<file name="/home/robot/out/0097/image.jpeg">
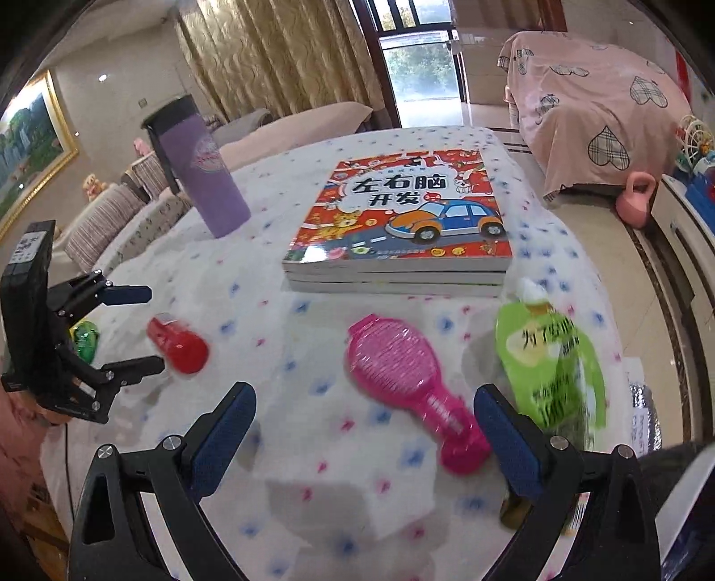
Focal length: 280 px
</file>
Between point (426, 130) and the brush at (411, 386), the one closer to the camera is the brush at (411, 386).
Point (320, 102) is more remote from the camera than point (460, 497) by 159 centimeters.
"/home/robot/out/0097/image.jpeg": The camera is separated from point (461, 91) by 236 centimeters.
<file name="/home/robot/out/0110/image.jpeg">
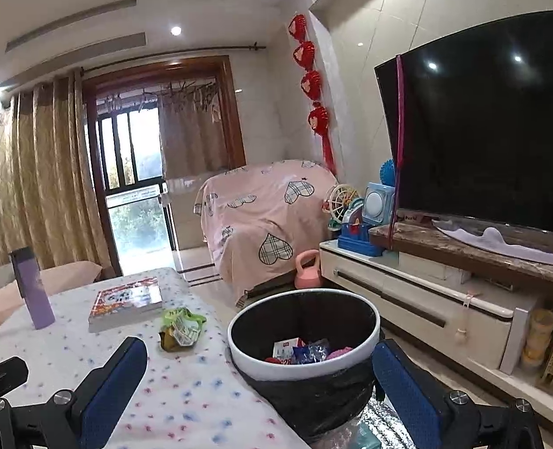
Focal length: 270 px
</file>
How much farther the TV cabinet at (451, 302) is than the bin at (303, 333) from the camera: 29 centimeters.
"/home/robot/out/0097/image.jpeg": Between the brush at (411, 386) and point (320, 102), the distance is 229 centimeters.
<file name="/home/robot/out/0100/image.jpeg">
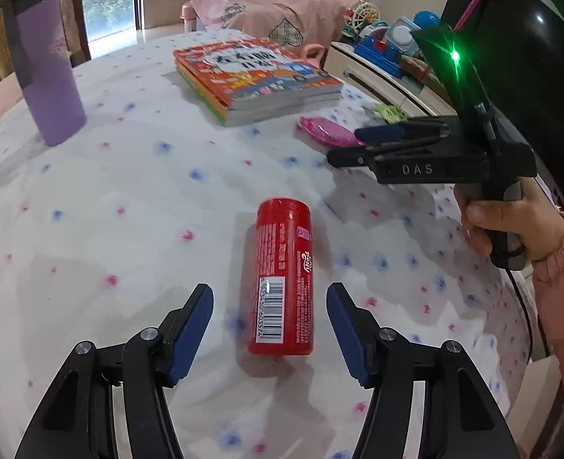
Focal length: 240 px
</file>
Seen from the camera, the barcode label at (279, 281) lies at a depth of 12 centimeters.
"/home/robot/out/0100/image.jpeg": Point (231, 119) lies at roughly 20 centimeters from the camera.
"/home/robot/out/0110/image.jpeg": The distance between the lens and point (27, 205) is 170 centimeters.
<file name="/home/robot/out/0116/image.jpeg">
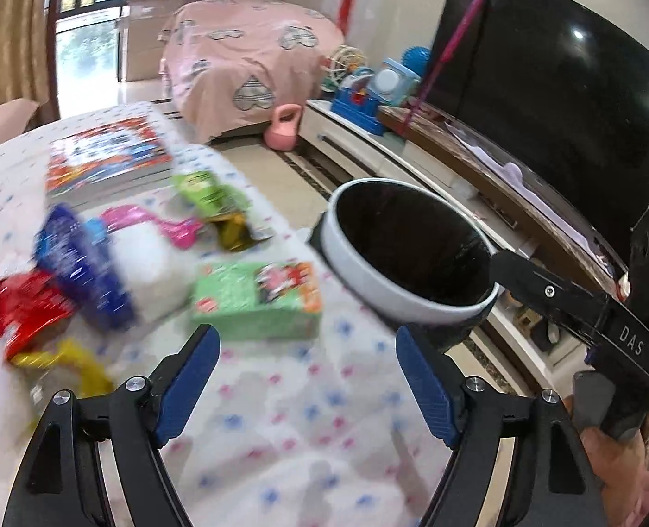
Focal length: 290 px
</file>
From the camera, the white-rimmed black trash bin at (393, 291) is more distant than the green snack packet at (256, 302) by 3 centimeters.
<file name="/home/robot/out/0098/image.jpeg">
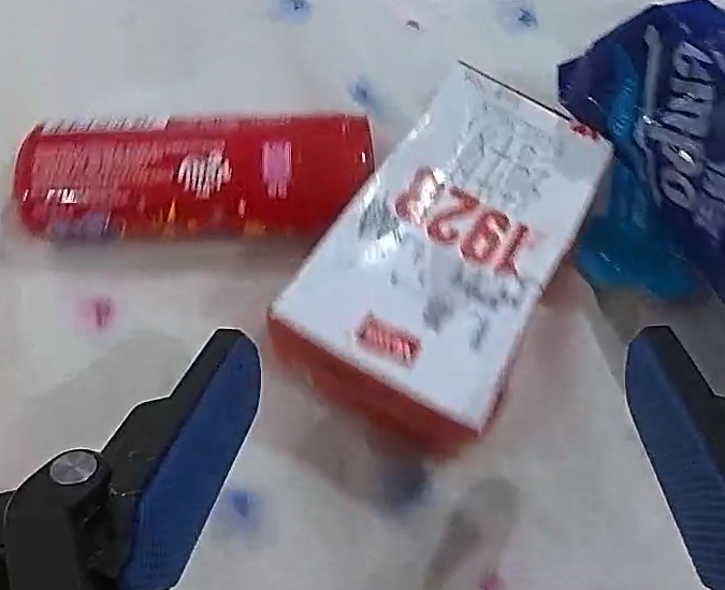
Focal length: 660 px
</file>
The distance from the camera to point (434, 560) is 14 centimeters.
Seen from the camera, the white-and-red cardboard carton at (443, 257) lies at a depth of 14 centimeters.
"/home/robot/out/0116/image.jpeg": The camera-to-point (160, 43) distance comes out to 207 centimeters.
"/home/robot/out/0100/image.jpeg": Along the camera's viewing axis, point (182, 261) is 14 centimeters out.
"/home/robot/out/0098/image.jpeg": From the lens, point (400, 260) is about 14 centimeters away.
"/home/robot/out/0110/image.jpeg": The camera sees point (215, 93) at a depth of 287 centimeters.
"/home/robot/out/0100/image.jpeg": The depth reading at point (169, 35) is 178 centimeters.
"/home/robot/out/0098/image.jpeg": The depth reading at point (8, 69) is 19 centimeters.
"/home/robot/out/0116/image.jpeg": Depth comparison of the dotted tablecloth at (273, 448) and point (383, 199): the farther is point (383, 199).
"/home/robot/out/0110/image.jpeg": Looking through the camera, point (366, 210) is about 136 centimeters away.
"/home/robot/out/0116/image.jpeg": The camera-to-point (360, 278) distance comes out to 23 centimeters.
